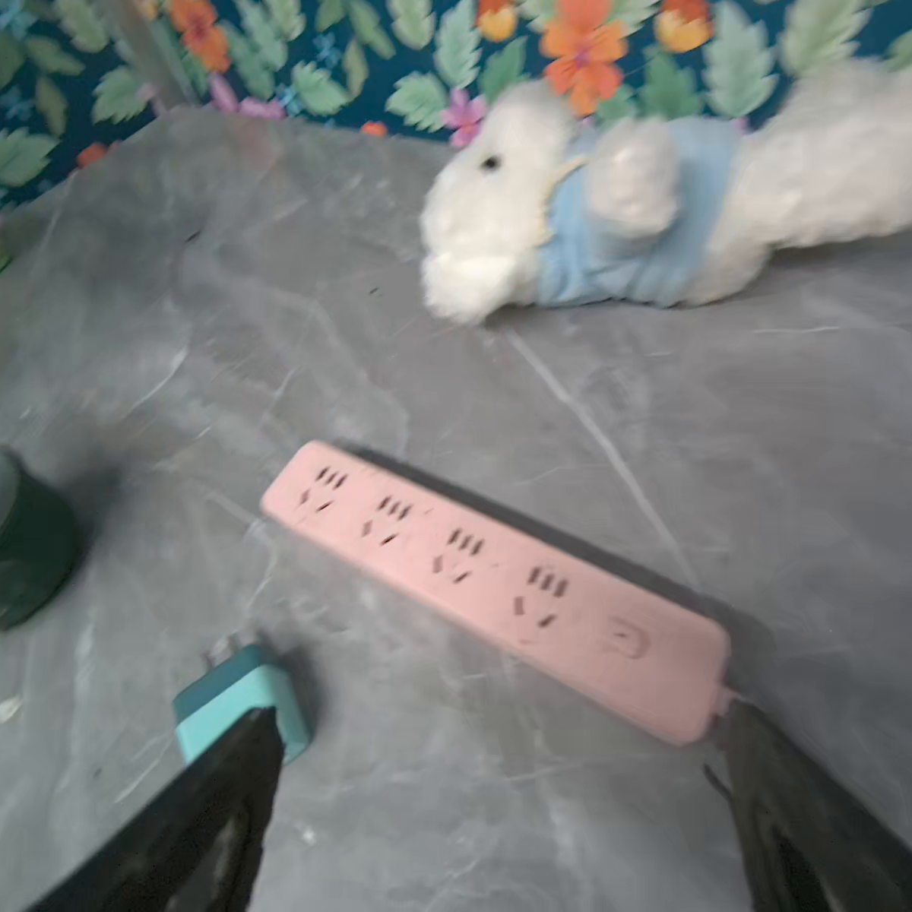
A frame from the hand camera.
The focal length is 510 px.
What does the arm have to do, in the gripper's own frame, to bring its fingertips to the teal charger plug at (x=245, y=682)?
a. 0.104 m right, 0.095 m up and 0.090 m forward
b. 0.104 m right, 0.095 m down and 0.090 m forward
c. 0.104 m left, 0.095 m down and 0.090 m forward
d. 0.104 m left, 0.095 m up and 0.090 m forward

c

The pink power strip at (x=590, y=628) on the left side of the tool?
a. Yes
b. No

b

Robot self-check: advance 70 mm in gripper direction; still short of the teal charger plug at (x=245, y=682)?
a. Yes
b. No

a

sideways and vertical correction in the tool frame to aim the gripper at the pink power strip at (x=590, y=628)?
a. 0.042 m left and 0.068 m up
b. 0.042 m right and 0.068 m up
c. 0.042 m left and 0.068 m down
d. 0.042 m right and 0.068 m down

d

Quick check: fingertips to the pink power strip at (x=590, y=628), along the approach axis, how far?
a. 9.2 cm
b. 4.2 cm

a

